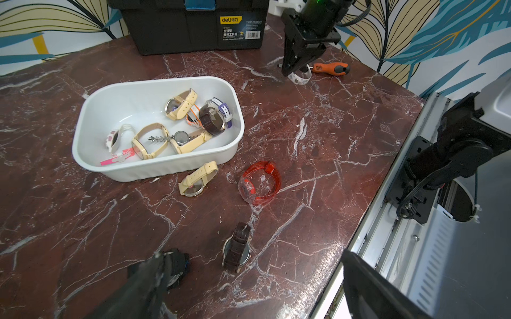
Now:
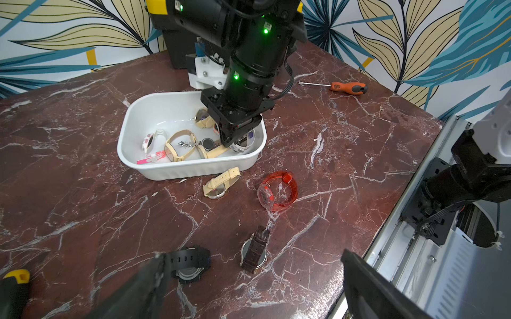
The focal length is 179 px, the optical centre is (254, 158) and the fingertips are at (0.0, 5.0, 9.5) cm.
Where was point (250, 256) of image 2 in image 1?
[231, 256]
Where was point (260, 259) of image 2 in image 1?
[242, 258]
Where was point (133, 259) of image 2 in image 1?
[103, 270]
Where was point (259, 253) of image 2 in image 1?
[239, 252]
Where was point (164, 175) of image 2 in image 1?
[133, 175]
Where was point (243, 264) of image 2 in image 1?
[225, 265]
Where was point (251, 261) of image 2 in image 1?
[232, 262]
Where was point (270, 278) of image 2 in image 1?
[255, 275]
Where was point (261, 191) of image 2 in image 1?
[241, 185]
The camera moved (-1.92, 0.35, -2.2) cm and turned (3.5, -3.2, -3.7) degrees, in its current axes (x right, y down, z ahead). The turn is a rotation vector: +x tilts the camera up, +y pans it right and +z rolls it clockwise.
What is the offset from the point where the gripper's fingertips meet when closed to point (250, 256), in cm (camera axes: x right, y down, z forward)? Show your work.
Match in image 1: (231, 256)
Lens distortion: small
Without the rotation = (231, 256) rotated by (-3.5, 3.2, 3.7) degrees = (234, 269)
Disparity in x = 234 - 250 = -16 px
Pixels from centre = 234 - 254 = -20 px
Depth = (focal length * move right - pixels from centre * move ahead) / disparity = (179 * (-1.92) - (-20) * (-2.2)) / (-16) = (-343.68 - 44) / (-16) = -387.68 / (-16) = 24.2 cm
Right of the camera ≈ -0.6 cm
Down from the camera ≈ 12.4 cm
Offset = (right, down, depth) - fingertips = (-0.6, 12.4, 24.2) - (0.0, 5.0, 9.5) = (-0.6, 7.4, 14.7) cm
Between the fingers? no
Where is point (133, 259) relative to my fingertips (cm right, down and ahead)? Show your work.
Match in image 1: (103, 270)
Lens distortion: small
Without the rotation = (103, 270) rotated by (-3.5, 3.2, 3.7) degrees = (107, 270)
Disparity in x = 107 - 133 = -26 px
Pixels from centre = 107 - 254 = -147 px
Depth = (focal length * move right - pixels from centre * move ahead) / disparity = (179 * (-1.92) - (-147) * (-2.2)) / (-26) = (-343.68 - 323.4) / (-26) = -667.08 / (-26) = 25.7 cm
Right of the camera ≈ -17.5 cm
Down from the camera ≈ 13.6 cm
Offset = (right, down, depth) - fingertips = (-17.5, 13.6, 25.7) - (0.0, 5.0, 9.5) = (-17.5, 8.6, 16.2) cm
Between the fingers? no
